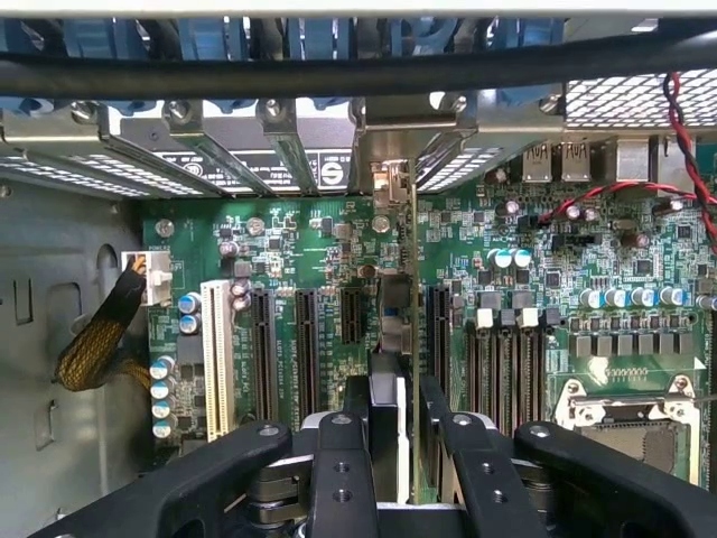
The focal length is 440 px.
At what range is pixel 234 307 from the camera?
0.642ft

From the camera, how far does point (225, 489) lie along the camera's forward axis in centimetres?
8.8

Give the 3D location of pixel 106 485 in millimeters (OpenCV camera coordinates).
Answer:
(-104, 88, 181)

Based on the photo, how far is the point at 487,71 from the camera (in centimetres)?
7.7

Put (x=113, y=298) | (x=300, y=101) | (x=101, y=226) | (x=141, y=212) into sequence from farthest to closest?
(x=141, y=212) → (x=101, y=226) → (x=113, y=298) → (x=300, y=101)

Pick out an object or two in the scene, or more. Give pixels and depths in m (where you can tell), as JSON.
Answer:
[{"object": "motherboard", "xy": [335, 253], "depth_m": 0.207}, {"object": "gpu", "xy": [394, 336]}]

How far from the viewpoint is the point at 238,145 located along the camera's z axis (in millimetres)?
112

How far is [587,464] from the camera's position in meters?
0.09

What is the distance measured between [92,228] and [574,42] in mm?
176

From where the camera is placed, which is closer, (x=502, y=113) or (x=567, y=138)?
(x=502, y=113)

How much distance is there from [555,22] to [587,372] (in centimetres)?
18.3

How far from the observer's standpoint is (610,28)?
74 millimetres

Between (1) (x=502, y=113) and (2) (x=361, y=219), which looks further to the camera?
(2) (x=361, y=219)

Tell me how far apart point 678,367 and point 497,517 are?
0.663 feet

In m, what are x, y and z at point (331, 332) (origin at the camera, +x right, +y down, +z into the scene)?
(-0.013, 0.027, 0.208)

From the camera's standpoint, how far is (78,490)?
0.16 m

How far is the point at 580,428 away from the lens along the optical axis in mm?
212

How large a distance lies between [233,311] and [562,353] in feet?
0.52
